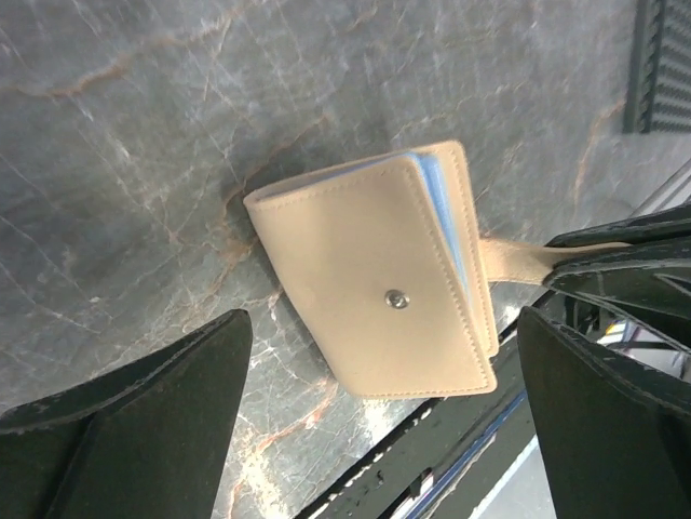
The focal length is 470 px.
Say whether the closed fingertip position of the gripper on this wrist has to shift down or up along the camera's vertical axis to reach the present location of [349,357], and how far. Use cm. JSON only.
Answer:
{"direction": "down", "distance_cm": 2.2}

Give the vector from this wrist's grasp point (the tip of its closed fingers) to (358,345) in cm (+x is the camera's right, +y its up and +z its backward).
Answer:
(-0.6, -1.6, -4.1)

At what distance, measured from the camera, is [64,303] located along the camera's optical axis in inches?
5.90

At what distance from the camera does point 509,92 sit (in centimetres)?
27.9

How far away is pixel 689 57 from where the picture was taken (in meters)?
0.43

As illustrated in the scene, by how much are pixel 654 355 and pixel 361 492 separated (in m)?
0.48

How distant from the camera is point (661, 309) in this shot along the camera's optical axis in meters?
0.17

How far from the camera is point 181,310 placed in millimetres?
174

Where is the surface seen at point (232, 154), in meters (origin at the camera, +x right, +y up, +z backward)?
(-0.041, 0.038, -0.175)

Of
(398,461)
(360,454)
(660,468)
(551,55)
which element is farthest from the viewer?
(551,55)

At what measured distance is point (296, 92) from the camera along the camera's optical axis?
18.7cm

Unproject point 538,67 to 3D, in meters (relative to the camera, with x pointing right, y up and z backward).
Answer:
(0.126, 0.126, -0.295)

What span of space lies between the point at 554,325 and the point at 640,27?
0.40 metres

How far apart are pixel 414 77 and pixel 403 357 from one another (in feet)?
0.44

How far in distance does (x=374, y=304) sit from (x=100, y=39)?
120 mm

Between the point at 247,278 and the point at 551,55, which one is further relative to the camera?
the point at 551,55

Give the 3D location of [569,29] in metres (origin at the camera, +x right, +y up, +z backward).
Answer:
(0.157, 0.161, -0.312)

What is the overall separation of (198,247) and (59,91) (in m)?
0.06

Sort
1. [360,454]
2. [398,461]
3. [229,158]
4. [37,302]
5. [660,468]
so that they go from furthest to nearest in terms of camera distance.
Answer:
[398,461] > [360,454] > [229,158] > [37,302] > [660,468]

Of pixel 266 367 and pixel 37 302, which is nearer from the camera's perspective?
pixel 37 302

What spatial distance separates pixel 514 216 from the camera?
0.31 m

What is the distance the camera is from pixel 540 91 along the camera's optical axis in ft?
0.99

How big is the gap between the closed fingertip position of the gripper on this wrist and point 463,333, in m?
0.04

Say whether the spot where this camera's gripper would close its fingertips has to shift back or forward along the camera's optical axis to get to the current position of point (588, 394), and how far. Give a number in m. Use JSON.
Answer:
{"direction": "back", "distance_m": 0.057}

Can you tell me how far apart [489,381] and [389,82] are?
0.14 meters

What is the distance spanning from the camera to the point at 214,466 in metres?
0.12

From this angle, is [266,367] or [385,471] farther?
[385,471]
